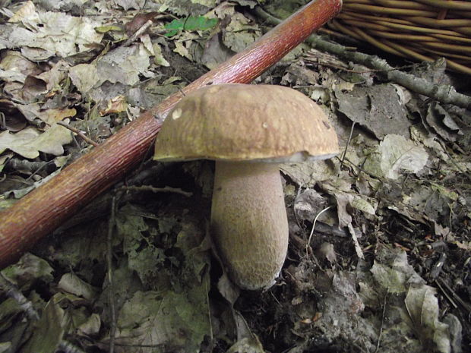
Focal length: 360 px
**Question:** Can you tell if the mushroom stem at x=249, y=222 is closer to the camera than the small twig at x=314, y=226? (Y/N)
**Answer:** Y.

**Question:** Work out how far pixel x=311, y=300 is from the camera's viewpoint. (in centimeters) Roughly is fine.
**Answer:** That's 24 centimeters.

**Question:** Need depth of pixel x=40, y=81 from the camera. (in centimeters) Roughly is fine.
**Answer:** Estimated at 38 centimeters.

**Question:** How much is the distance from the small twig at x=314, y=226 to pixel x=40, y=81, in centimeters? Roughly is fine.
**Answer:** I get 31 centimeters.

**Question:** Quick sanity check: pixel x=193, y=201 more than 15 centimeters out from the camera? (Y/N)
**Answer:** Y.

